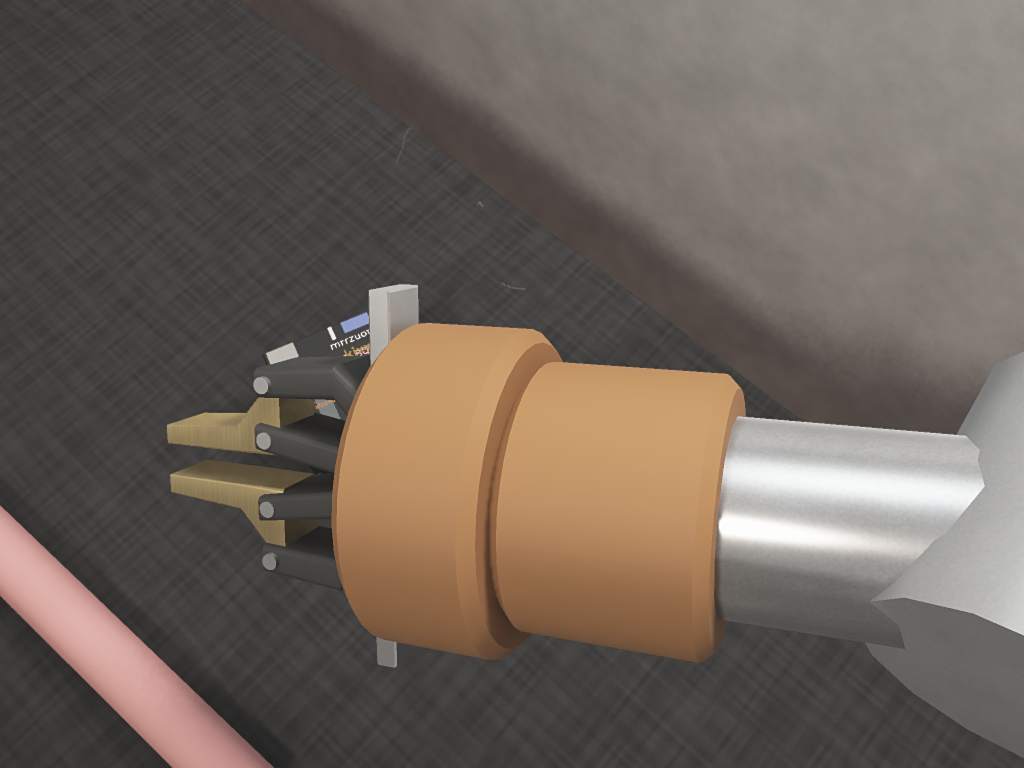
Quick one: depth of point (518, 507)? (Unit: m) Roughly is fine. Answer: About 0.20 m.
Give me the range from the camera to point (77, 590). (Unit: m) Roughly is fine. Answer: Depth: 0.38 m.
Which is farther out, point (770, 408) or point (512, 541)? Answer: Point (770, 408) is further.
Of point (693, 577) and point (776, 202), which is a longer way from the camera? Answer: The farther one is point (776, 202).
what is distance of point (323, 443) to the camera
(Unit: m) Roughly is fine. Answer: The camera is 0.24 m from point (323, 443).
